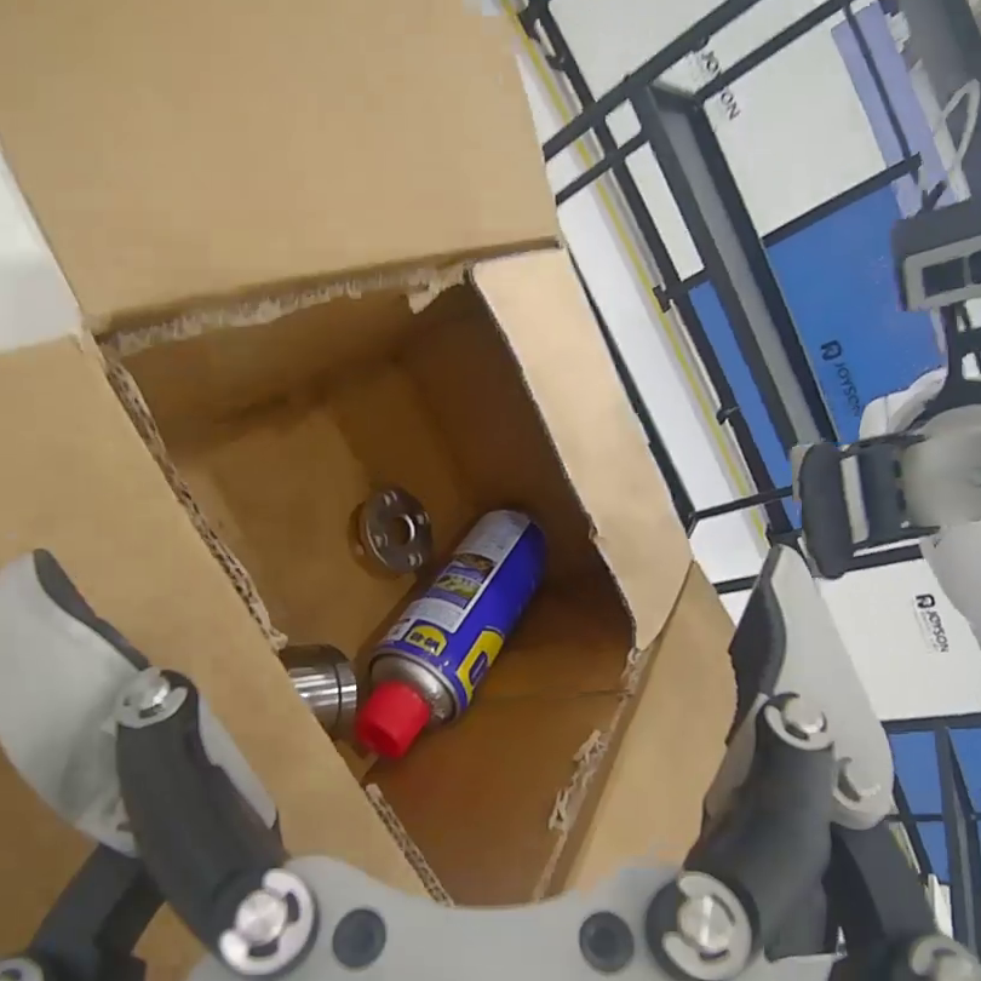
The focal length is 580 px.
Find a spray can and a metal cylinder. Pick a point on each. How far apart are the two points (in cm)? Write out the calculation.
Spray can: at (442, 646), depth ≈ 33.3 cm
Metal cylinder: at (323, 681), depth ≈ 28.1 cm
Gap across the image ≈ 5.4 cm
Depth gap = 33.3 - 28.1 = 5.2 cm
Total distance = √(gap across the image² + depth gap²) = √(5.4² + 5.2²) = 7.5 cm
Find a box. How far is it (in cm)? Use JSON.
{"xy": [275, 166], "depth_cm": 17.8}
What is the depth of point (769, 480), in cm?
314.7
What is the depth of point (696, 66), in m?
2.311
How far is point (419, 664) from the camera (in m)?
0.322
